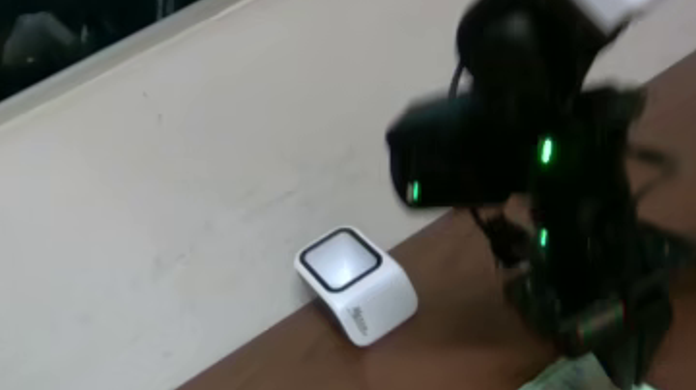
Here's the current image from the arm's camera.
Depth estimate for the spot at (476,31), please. Roughly 30.7 centimeters
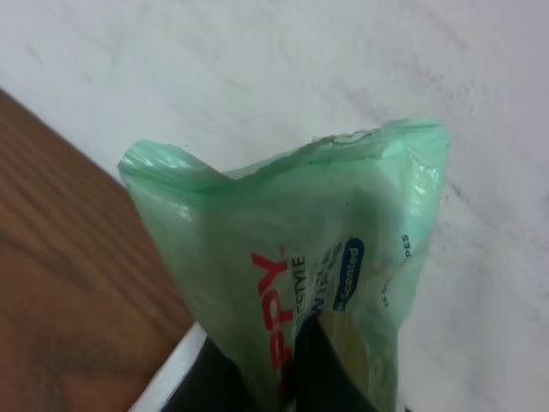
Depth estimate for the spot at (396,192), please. Roughly 11.5 centimeters
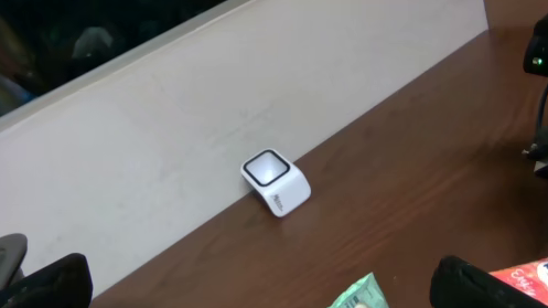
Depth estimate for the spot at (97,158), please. Roughly 64.0 centimeters
